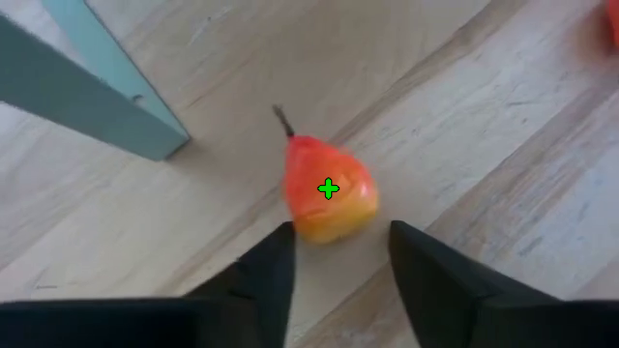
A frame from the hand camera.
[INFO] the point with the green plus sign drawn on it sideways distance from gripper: 0.5 centimetres to the left
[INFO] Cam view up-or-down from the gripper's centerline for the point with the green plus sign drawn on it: Up
